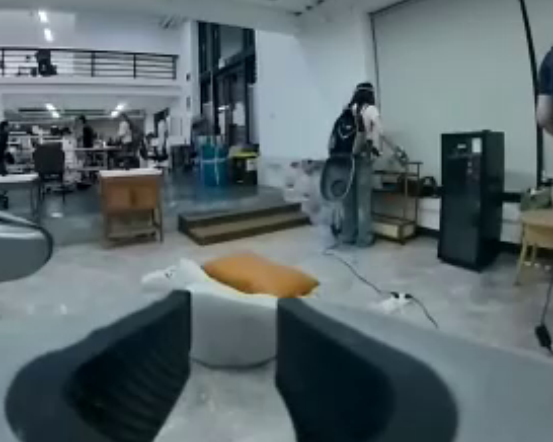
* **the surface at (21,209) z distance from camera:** 283.1 centimeters
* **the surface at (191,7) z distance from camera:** 303.5 centimeters
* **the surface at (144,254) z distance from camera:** 287.0 centimeters
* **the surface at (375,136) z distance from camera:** 278.2 centimeters
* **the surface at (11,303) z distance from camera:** 172.2 centimeters
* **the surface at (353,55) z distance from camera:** 344.1 centimeters
